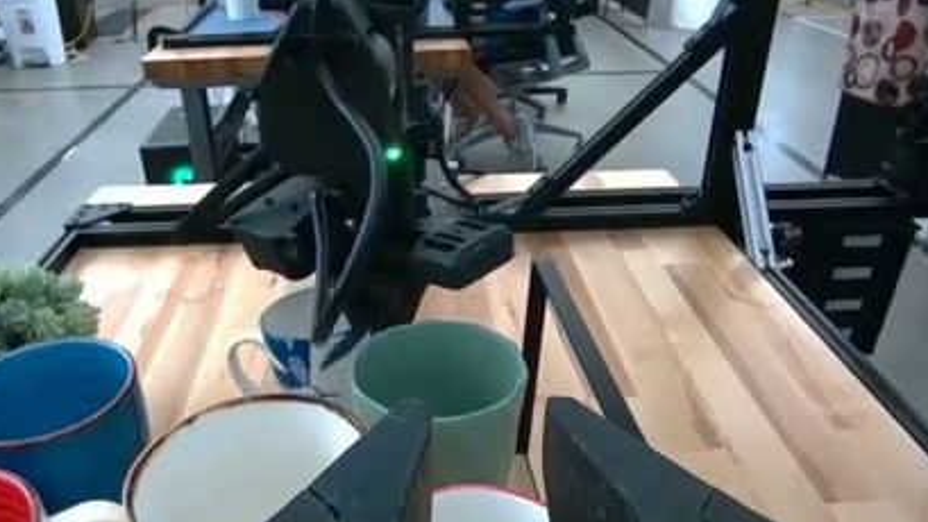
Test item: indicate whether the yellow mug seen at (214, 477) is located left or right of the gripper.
Should be left.

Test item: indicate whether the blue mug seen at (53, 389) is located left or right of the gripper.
Should be left.

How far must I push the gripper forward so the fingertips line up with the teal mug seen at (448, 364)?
About 27.7 centimetres.

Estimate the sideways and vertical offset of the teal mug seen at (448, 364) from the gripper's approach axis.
Aligning the claw with the teal mug seen at (448, 364) in the gripper's own frame takes 0.1 centimetres left and 11.6 centimetres down.

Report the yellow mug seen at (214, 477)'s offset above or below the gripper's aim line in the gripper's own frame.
It's 11.6 centimetres down.

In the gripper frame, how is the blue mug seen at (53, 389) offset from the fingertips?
The gripper should go 20.6 centimetres left, 11.6 centimetres down and 24.4 centimetres forward.

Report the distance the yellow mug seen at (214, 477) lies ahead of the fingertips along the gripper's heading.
Still 16.3 centimetres.

